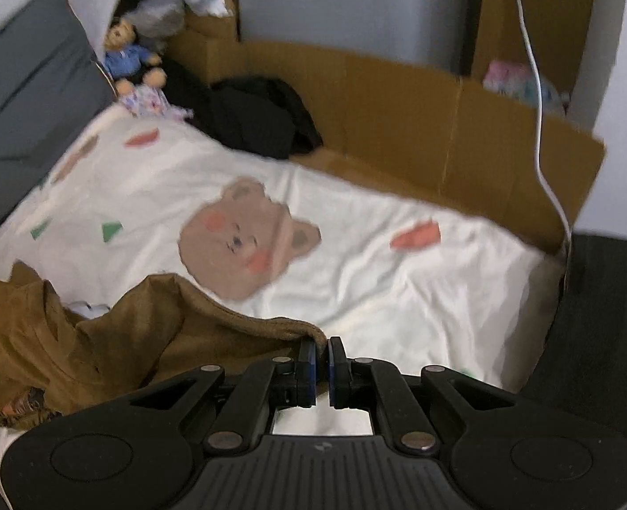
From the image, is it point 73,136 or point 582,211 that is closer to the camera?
point 582,211

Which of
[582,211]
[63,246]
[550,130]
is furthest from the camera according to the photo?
[63,246]

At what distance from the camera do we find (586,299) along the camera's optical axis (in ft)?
0.908

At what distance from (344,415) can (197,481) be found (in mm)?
283

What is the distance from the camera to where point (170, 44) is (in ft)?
2.452

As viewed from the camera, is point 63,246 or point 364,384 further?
point 63,246

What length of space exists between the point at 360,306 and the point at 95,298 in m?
0.358

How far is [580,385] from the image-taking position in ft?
0.780

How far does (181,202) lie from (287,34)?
1.401 feet

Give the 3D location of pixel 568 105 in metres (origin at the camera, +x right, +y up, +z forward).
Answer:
(0.561, 0.342, 0.512)

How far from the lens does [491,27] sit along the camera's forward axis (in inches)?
20.80

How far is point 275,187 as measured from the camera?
1.740 ft

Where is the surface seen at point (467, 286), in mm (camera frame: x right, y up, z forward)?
(200, -40, 393)

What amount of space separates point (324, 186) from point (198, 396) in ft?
1.612

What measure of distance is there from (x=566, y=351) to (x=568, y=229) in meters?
0.243

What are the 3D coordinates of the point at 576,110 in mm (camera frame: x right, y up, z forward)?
(496, 284, 434)

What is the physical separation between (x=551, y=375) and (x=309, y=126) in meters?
0.617

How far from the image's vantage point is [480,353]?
0.334 meters

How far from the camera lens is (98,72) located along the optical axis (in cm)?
59.1

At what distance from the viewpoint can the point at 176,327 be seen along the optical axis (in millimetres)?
166

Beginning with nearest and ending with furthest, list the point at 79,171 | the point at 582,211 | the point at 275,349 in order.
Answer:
the point at 275,349
the point at 582,211
the point at 79,171

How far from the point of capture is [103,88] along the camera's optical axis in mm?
609
